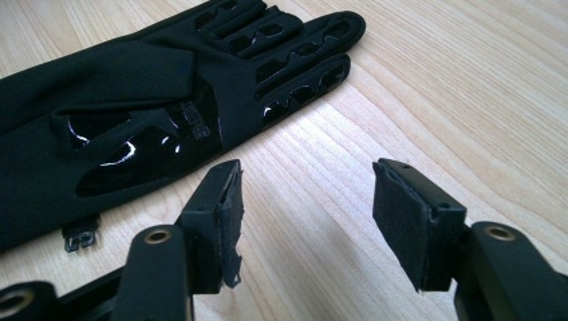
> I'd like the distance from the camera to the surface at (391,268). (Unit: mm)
124
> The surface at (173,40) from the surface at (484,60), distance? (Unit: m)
0.184
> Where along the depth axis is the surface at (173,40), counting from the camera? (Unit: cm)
16.3
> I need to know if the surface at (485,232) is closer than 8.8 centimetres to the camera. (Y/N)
Y
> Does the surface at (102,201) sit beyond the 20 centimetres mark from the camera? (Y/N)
N
